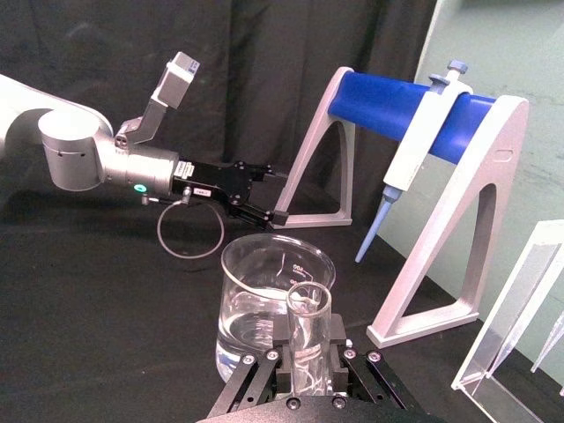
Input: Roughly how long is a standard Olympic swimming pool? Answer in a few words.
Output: About 50 metres
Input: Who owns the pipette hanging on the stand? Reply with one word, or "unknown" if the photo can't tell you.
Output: Unknown
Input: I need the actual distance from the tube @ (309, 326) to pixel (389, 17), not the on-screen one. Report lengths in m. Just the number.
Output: 0.903
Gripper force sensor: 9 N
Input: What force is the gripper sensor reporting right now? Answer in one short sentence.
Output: The gripper force sensor reads 9 N.
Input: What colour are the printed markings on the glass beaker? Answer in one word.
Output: White
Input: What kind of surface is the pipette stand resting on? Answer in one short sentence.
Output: It is resting on a dark, black surface.
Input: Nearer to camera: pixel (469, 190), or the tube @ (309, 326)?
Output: tube @ (309, 326)
